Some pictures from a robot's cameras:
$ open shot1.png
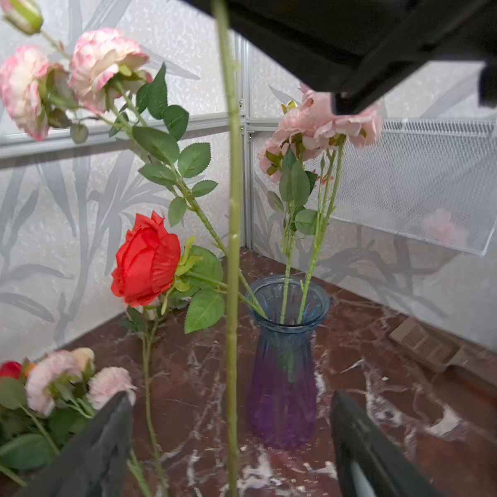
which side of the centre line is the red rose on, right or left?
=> left
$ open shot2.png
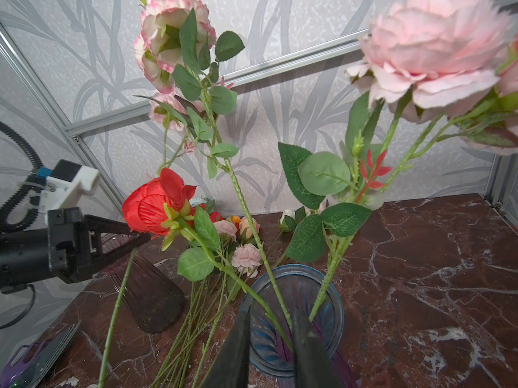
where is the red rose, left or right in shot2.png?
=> left
